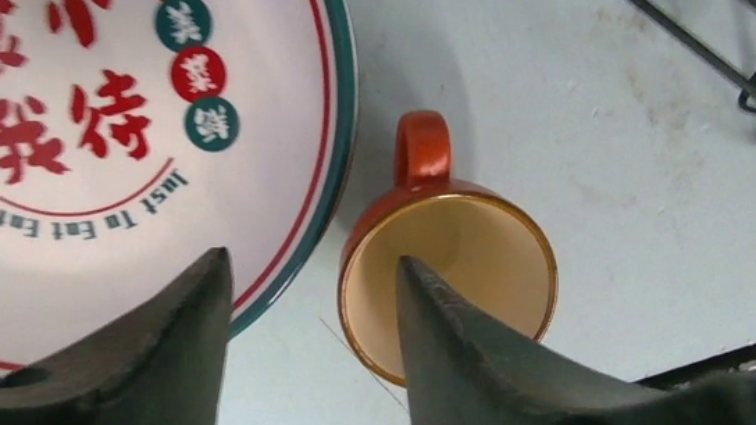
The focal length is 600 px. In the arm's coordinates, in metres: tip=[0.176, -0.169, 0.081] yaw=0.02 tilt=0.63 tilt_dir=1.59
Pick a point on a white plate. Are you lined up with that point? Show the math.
White plate: pixel (4, 72)
Where the gripper would land if lowered straight down: (309, 224)
Offset right in the image ~ -0.098 m
Offset up in the image ~ 0.046 m
Image right, in the arm's axes = (cos(yaw), sin(yaw)) = (cos(0.02), sin(0.02)) = (1.000, 0.020)
Image up, in the arm's axes = (-sin(yaw), cos(yaw)) = (-0.020, 1.000)
Move = offset right * image right + offset up * image up = -0.098 * (1.000, 0.020) + 0.046 * (-0.020, 1.000) = (-0.099, 0.044) m
Target = tip + move = (0.176, -0.169) + (-0.099, 0.044) = (0.077, -0.125) m
Length of the move = sqrt((-0.099)**2 + 0.044**2) = 0.108 m
Lined up (within 0.02 m)? 0.108 >= 0.02, so no
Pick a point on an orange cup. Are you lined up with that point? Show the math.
Orange cup: pixel (489, 260)
Where the gripper would land if lowered straight down: (309, 224)
Offset right in the image ~ 0.052 m
Offset up in the image ~ -0.005 m
Image right, in the arm's axes = (cos(yaw), sin(yaw)) = (cos(0.02), sin(0.02)) = (1.000, 0.020)
Image up, in the arm's axes = (-sin(yaw), cos(yaw)) = (-0.020, 1.000)
Move = offset right * image right + offset up * image up = 0.052 * (1.000, 0.020) + (-0.005) * (-0.020, 1.000) = (0.052, -0.004) m
Target = tip + move = (0.176, -0.169) + (0.052, -0.004) = (0.228, -0.173) m
Length of the move = sqrt(0.052**2 + (-0.004)**2) = 0.052 m
Lined up (within 0.02 m)? 0.052 >= 0.02, so no
